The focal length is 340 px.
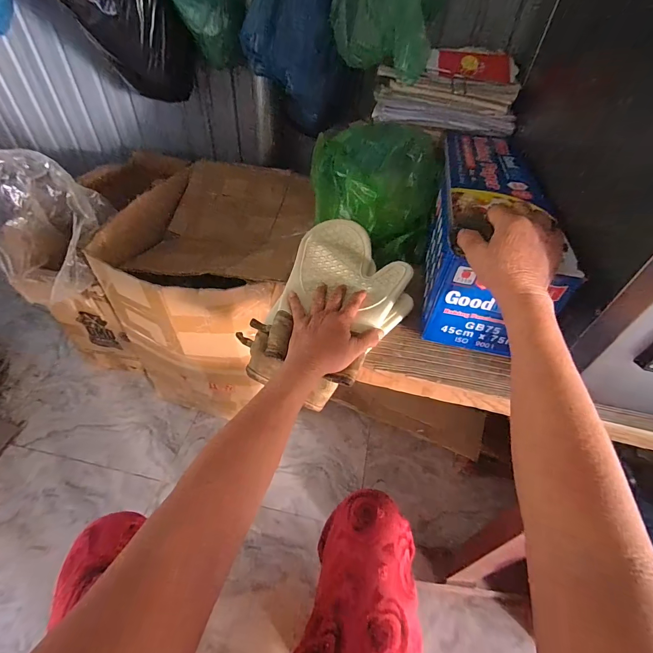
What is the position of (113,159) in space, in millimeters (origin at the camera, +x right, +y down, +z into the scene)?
(-809, -636, 1274)

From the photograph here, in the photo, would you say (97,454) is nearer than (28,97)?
Yes

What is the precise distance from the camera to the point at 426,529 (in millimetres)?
862

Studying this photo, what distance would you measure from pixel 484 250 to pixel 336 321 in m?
0.19

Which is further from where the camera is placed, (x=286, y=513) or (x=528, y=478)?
(x=286, y=513)

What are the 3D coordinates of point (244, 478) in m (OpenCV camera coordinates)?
(-0.071, 0.132, 0.296)

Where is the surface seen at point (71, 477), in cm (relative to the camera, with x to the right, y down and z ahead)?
(-67.4, 39.7, 89.8)

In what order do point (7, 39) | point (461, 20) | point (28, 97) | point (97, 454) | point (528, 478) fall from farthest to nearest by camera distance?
point (28, 97)
point (7, 39)
point (97, 454)
point (461, 20)
point (528, 478)

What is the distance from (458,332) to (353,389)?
1.419 ft

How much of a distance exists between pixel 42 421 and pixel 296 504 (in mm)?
772

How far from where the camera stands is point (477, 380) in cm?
44.8

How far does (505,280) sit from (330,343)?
8.01 inches

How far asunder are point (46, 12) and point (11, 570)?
1.47 metres

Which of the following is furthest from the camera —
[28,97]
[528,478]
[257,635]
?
[28,97]

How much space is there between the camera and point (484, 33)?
0.81 meters

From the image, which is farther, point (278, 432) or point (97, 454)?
point (97, 454)

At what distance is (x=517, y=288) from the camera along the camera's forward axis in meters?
0.32

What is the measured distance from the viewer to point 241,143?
113.3cm

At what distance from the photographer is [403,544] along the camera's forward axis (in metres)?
0.48

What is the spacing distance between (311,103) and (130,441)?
102.6 centimetres

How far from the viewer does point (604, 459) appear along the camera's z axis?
9.58 inches

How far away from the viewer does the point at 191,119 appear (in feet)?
3.62

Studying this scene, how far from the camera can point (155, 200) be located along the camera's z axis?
854 mm
